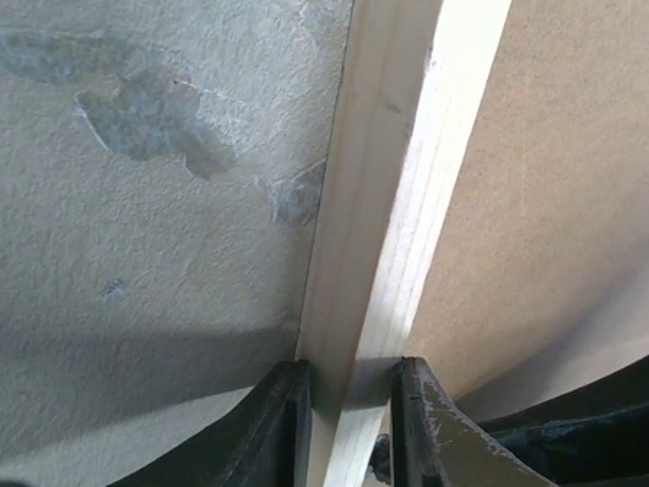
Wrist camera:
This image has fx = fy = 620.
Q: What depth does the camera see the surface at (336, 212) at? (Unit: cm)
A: 12.3 cm
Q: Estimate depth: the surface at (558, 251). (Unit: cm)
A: 19.1 cm
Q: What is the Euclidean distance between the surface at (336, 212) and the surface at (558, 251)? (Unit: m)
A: 0.099 m
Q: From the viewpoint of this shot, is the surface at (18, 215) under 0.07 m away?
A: No
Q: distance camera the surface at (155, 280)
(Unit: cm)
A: 11.5 cm
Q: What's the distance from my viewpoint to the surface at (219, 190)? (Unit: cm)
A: 11.1 cm
